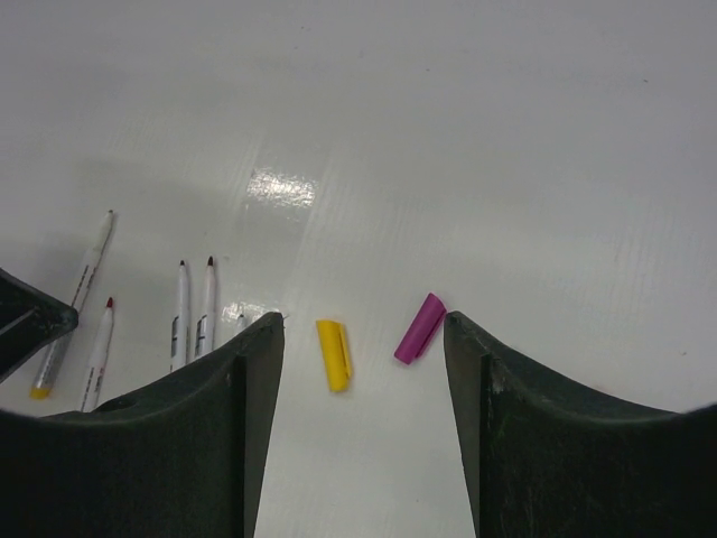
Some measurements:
<question>Packing a shelf left to right in the order shown in the photo, does the yellow cap @ (332, 335) go in after or before the white pen @ (43, 383)? Return JSON.</question>
<answer>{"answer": "after"}</answer>
<question>In standard image pixel coordinates, would the check x(the purple cap @ (429, 318)) > x(the white pen @ (43, 383)) pass? Return JSON.</question>
<answer>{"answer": "yes"}</answer>
